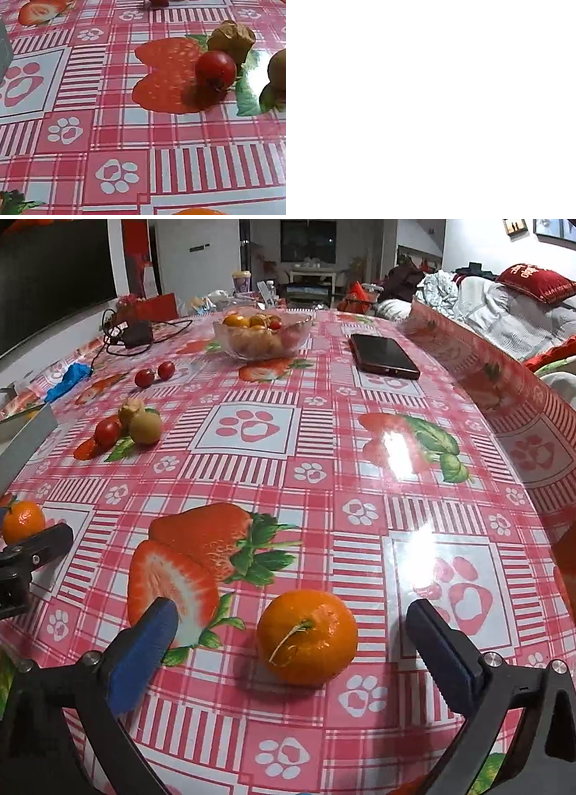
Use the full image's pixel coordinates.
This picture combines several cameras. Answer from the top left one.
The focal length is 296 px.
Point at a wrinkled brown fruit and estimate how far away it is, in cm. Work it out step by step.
Position in the image: (232, 40)
Endpoints: (214, 29), (248, 52)
Size in pixels = sqrt((248 - 214)^2 + (52 - 29)^2) = 41 px
Physical size: about 2.4 cm
Depth = focal length * physical size / size in pixels = 296 * 2.4 / 41 = 17.3 cm
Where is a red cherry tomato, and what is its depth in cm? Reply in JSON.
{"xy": [216, 68], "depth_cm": 14.9}
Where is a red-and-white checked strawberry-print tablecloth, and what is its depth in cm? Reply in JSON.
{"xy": [230, 134], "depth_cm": 14.4}
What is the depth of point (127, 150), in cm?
13.9
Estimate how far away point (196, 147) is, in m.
0.140
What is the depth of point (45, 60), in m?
0.186
